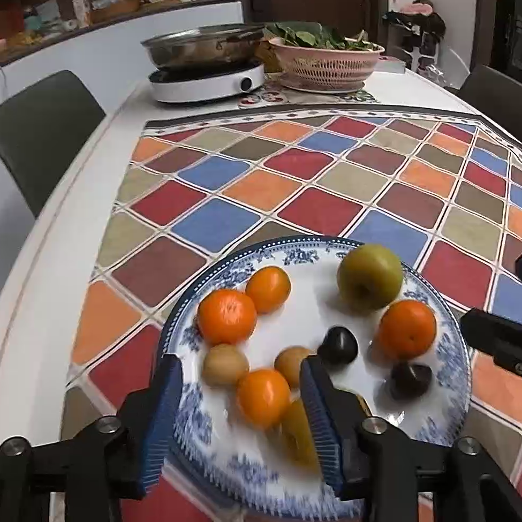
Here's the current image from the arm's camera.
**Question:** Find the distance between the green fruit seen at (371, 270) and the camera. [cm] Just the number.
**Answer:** 20.7

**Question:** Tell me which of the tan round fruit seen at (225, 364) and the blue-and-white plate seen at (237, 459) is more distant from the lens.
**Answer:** tan round fruit

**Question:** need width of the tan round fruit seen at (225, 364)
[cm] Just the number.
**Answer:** 2.8

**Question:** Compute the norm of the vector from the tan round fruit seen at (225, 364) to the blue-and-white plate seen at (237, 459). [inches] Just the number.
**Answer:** 2.3

